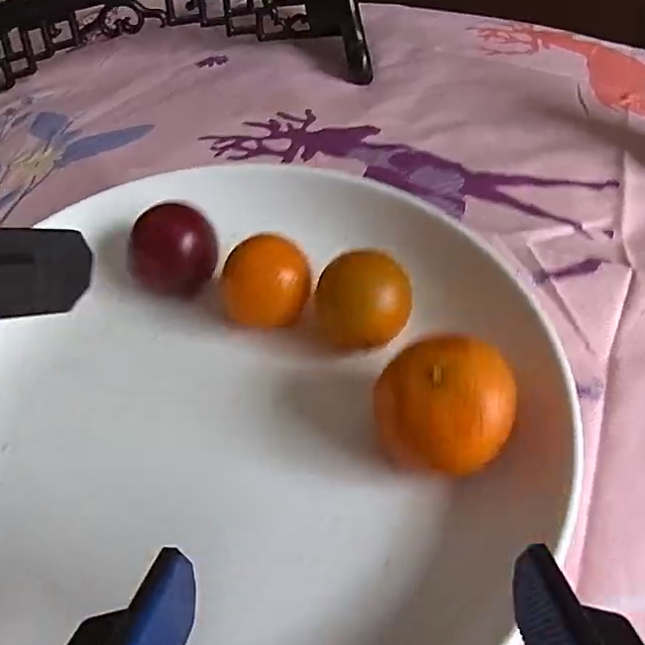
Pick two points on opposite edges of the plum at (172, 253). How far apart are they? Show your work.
Physical size ≈ 4.0 cm
Opposite edges: (166, 297), (180, 202)
Apparent size = √((180 - 166)² + (297 - 202)²) = 96 px
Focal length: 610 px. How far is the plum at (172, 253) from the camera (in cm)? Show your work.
Distance = focal length × physical size / apparent size = 610 × 4.0 / 96 = 25.4 cm
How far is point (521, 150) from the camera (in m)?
0.336
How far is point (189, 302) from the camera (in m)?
0.251
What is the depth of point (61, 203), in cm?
30.8
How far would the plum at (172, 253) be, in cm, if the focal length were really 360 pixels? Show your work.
Distance = focal length × physical size / apparent size = 360 × 4.0 / 96 = 15.0 cm
